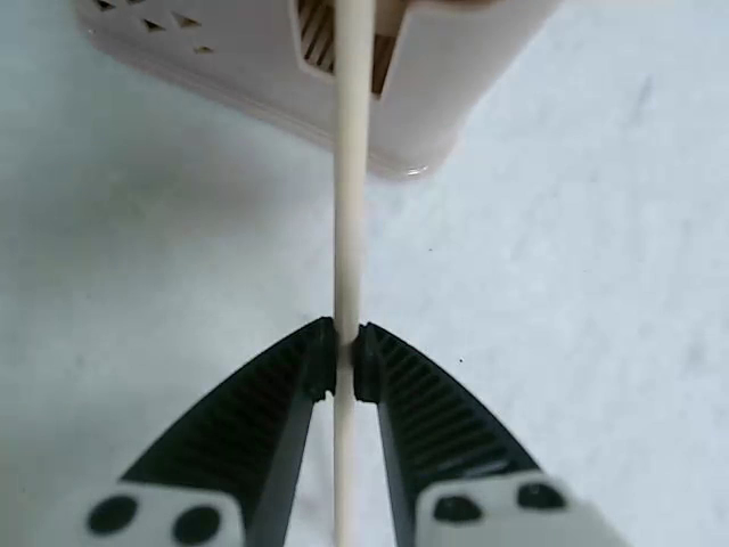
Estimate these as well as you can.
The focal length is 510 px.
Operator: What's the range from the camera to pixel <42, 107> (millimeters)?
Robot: 188
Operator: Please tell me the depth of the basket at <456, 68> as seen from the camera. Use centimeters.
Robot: 10.7
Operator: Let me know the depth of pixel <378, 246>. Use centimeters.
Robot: 19.7
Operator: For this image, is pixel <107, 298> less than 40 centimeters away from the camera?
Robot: yes
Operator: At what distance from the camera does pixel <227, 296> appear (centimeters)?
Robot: 19.0
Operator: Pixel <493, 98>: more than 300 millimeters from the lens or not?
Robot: no
